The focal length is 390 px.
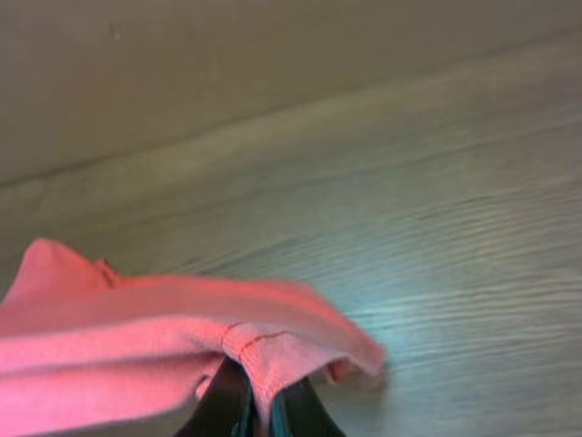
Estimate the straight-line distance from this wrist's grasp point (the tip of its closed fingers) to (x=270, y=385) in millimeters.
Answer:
27

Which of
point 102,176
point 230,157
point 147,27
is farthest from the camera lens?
point 102,176

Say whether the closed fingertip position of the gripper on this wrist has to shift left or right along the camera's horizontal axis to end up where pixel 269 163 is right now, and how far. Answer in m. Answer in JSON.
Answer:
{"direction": "left", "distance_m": 0.029}

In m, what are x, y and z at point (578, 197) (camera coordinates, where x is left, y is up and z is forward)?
(-0.371, 0.028, 0.536)

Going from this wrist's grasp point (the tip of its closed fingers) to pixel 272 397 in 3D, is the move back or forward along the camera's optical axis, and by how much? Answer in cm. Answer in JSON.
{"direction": "back", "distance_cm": 2.8}

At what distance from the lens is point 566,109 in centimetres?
59.2

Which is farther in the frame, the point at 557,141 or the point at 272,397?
the point at 557,141

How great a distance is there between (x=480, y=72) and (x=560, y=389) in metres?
0.466

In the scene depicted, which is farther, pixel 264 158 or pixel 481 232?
pixel 264 158

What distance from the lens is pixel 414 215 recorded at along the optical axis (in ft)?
1.877

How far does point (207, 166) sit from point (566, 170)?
0.536 meters

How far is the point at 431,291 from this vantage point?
0.523m

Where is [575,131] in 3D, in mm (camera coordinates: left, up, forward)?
(-394, 121, 576)

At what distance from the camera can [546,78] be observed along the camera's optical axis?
0.622 m

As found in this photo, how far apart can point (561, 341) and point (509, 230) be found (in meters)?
0.143

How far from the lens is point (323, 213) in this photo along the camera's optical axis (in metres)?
0.603

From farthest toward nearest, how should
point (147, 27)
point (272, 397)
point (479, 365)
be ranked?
point (147, 27) → point (479, 365) → point (272, 397)

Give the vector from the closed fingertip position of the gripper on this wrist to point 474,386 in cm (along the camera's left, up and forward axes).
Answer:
(-21.8, -15.8, 37.3)

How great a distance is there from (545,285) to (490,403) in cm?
15.7

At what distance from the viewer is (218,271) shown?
0.598m

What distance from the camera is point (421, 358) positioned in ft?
1.611

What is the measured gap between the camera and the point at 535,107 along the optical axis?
1.985ft

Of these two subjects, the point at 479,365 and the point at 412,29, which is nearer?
the point at 479,365

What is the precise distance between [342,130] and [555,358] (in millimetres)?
420

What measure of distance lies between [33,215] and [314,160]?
55.8cm

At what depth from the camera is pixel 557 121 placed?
1.929 feet

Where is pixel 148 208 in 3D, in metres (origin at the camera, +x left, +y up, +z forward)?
(0.254, 0.018, 0.680)
